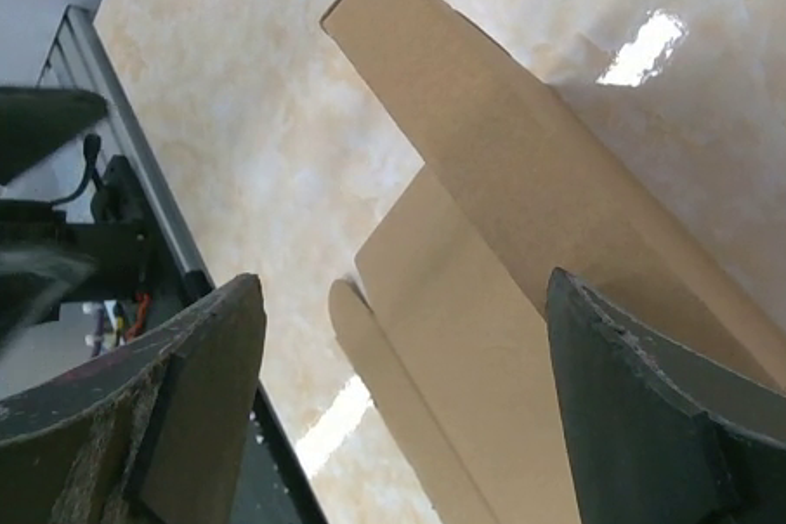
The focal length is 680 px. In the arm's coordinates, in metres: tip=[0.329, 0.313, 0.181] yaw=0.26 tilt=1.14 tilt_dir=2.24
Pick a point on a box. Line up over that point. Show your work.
Box: at (517, 196)
Where the gripper would land: (676, 281)
Error right in the image ~ 0.006 m, ignoring height (the point only appears left of the landing spot because of the viewpoint)
Error up in the image ~ 0.022 m
Image right, in the arm's axes = (cos(yaw), sin(yaw)) = (cos(0.26), sin(0.26)) = (0.966, 0.257)
Image up, in the arm's axes = (-sin(yaw), cos(yaw)) = (-0.257, 0.966)
Move = error right * image right + error up * image up = 0.006 * (0.966, 0.257) + 0.022 * (-0.257, 0.966) = (0.000, 0.023) m
Target = tip + move = (0.329, 0.313) + (0.000, 0.023) = (0.329, 0.336) m
Distance to move = sqrt(0.000**2 + 0.023**2) = 0.023 m
Already lined up (within 0.02 m)? 0.023 >= 0.02, so no
